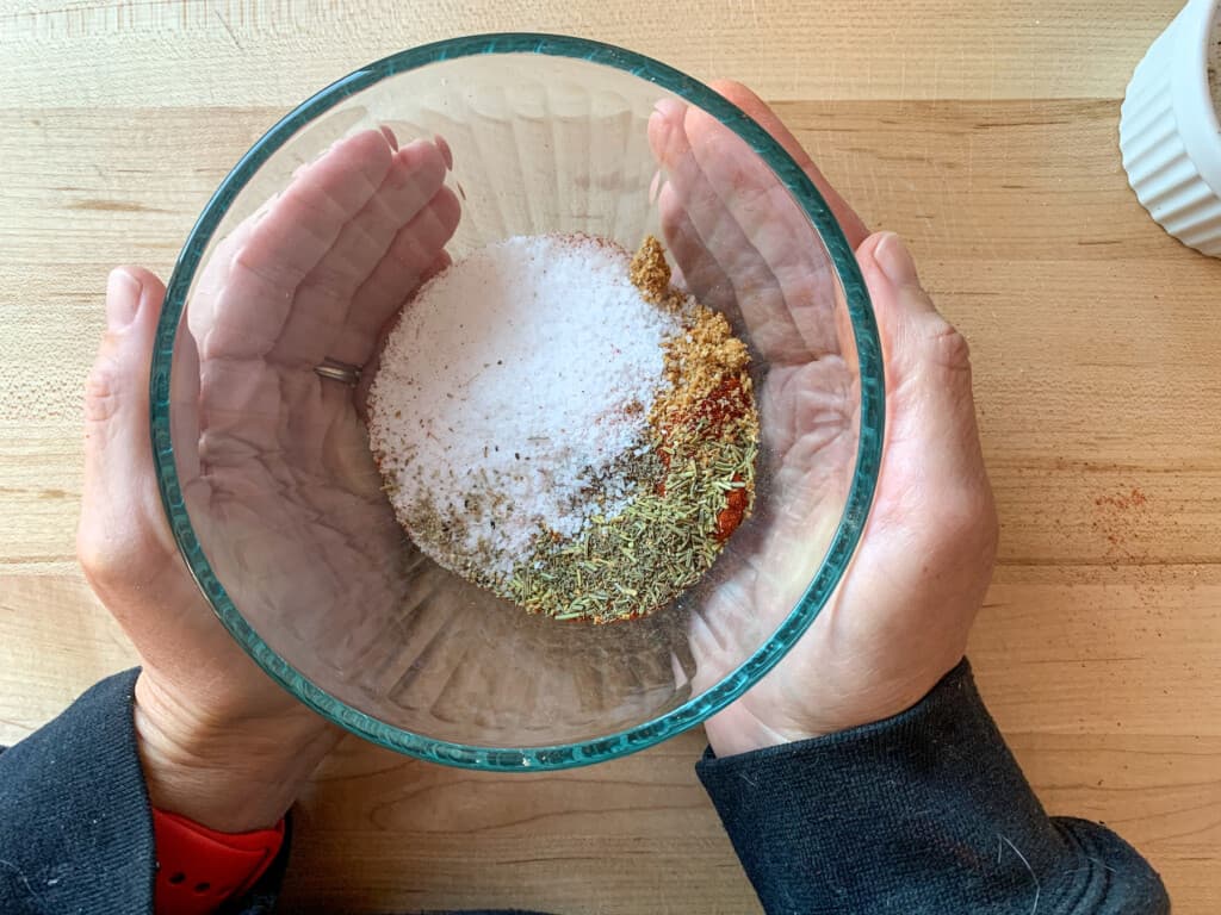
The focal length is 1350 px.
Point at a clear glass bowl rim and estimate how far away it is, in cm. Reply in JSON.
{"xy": [832, 552], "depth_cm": 32.1}
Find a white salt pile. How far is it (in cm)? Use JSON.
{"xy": [515, 399], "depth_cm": 36.8}
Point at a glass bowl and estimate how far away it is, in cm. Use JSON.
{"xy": [321, 473], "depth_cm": 36.4}
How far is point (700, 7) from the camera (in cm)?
41.6
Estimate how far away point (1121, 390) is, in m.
0.417
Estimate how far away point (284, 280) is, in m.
0.355
